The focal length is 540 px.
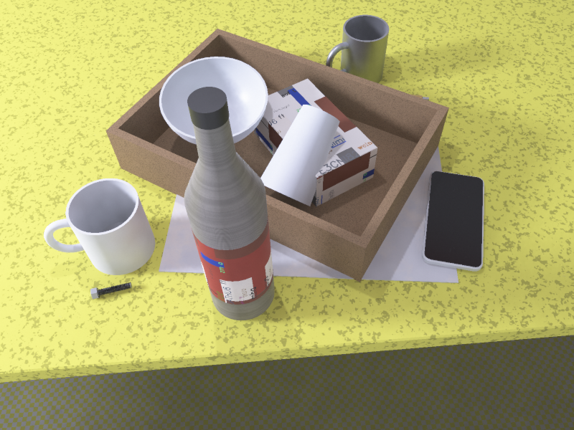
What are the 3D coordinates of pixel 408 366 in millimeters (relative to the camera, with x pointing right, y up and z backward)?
(301, -376, -1341)

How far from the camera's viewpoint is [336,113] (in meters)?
0.744

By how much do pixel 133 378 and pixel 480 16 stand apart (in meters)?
1.118

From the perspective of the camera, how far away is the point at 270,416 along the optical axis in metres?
1.278

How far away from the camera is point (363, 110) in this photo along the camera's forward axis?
79.9cm

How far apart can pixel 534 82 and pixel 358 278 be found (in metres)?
0.476

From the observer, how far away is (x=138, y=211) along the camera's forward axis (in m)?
0.629

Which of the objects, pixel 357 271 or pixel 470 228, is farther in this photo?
pixel 470 228

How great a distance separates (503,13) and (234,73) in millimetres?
543

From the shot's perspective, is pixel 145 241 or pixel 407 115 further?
pixel 407 115

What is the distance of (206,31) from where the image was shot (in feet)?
3.191

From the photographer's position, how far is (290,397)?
1.303 m

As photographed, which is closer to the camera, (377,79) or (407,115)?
(407,115)

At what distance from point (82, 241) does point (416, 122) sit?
46.9cm

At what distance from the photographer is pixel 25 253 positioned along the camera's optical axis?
2.283 ft

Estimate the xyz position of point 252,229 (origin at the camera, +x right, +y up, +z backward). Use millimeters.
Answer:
(-32, -14, -499)

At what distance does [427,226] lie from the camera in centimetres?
69.2
